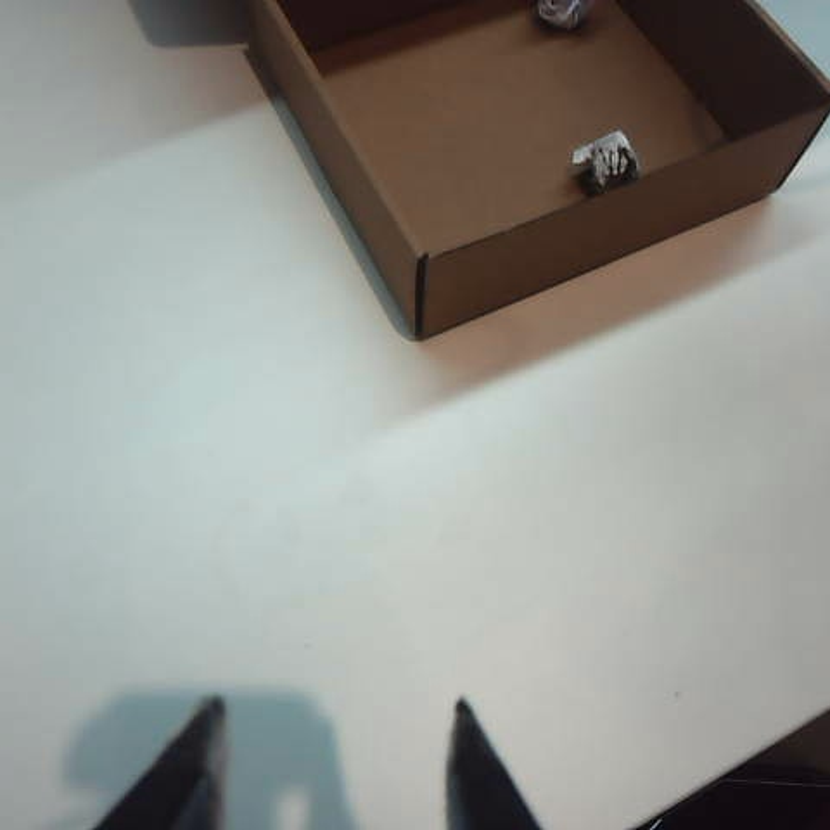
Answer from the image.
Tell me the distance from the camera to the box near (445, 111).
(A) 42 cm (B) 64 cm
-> (A) 42 cm
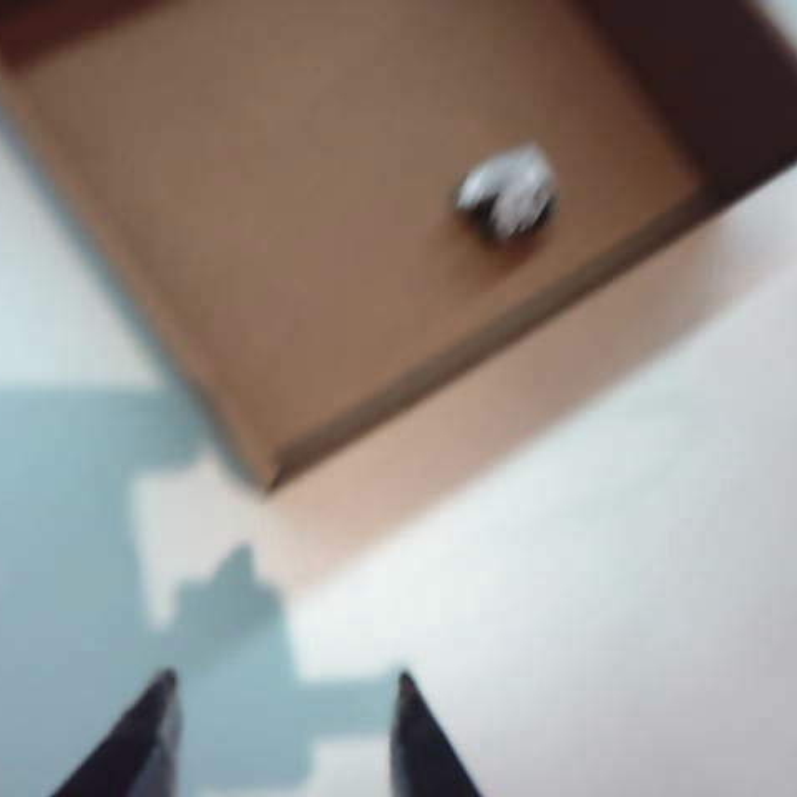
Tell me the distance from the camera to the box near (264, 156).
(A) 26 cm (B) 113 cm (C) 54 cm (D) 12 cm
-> (A) 26 cm
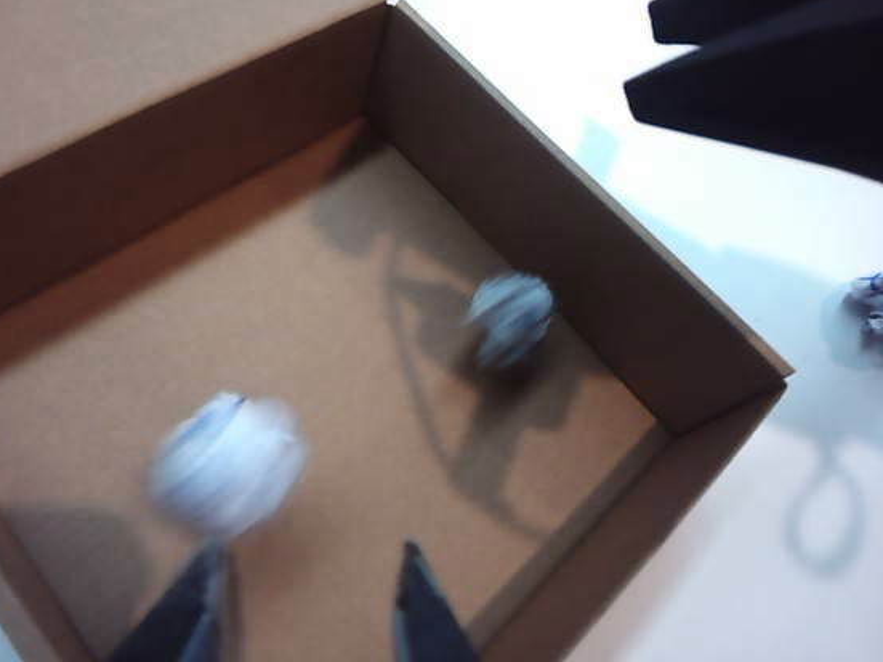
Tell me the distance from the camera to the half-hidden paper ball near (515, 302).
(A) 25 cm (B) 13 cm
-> (A) 25 cm
